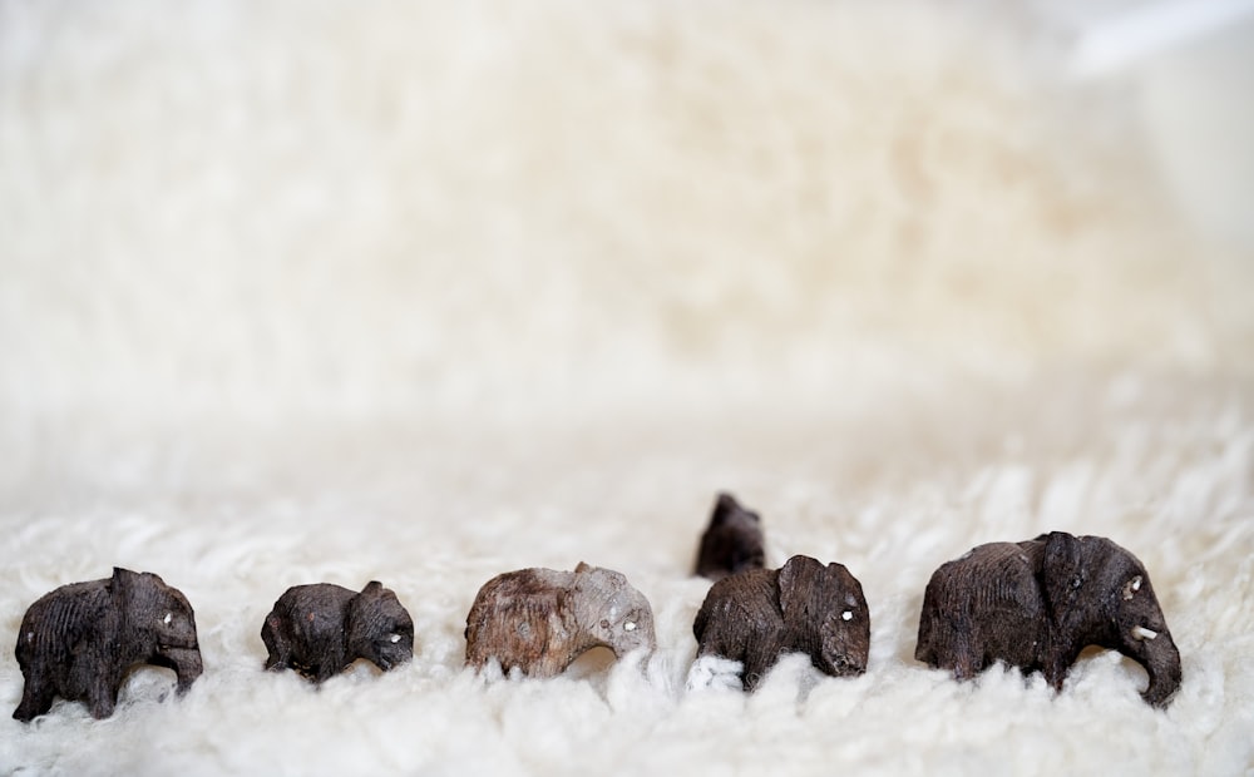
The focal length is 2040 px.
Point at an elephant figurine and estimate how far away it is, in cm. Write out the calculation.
Location: (1047, 612)
Opposite edges: (924, 602), (1165, 619)
Size in the image = sqrt((1165 - 924)^2 + (619 - 602)^2) = 242 px
Physical size: about 4.8 cm
Depth = focal length * physical size / size in the image = 2040 * 4.8 / 242 = 40.5 cm
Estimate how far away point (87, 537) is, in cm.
49.7
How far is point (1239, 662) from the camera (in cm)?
41.1
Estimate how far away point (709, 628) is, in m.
0.41
